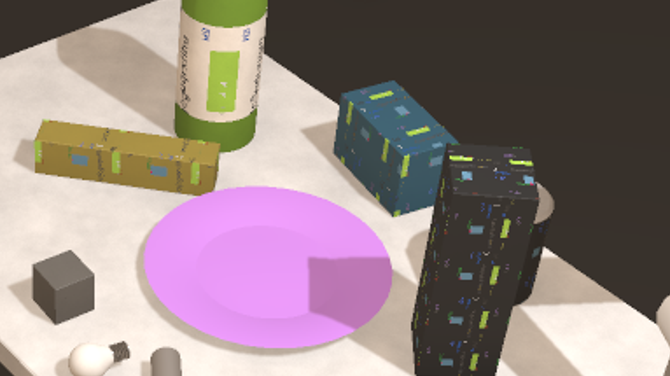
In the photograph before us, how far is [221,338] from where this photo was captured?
1.40 metres

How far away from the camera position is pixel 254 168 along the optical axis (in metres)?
1.64

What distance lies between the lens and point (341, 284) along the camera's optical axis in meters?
1.50

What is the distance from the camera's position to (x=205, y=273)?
1488mm

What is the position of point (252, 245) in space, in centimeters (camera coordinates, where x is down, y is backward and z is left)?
(5.7, -153.0, 8.1)

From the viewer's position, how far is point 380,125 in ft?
5.21

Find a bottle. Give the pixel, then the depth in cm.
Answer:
(223, 13), 154.7 cm

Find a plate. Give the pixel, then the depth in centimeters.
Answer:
(268,266), 150.7 centimeters

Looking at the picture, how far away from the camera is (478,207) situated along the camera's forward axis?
4.250 feet

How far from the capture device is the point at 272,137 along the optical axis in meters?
1.68

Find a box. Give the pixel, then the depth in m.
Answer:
[126, 158], 1.567 m

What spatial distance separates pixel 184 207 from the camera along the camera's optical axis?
1.55m
